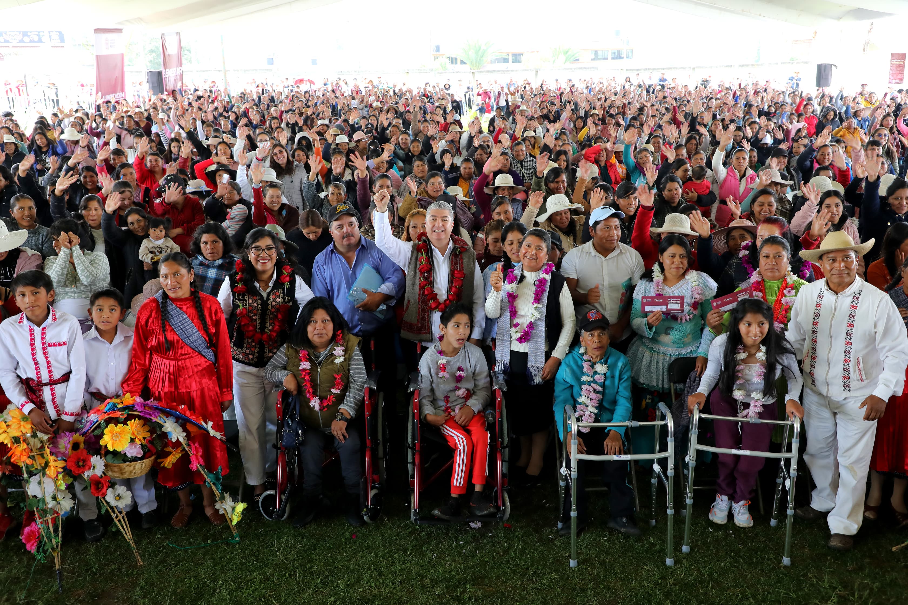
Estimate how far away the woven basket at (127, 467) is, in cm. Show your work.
Endpoints: (104, 468), (155, 461)
Actual size ~ 26.1 cm
Size in the image = sqrt((155 - 104)**2 + (468 - 461)**2) = 51 px
Focal length ~ 670 px
Depth = focal length * actual size / size in the image = 670 * 26.1 / 51 = 342.9 cm
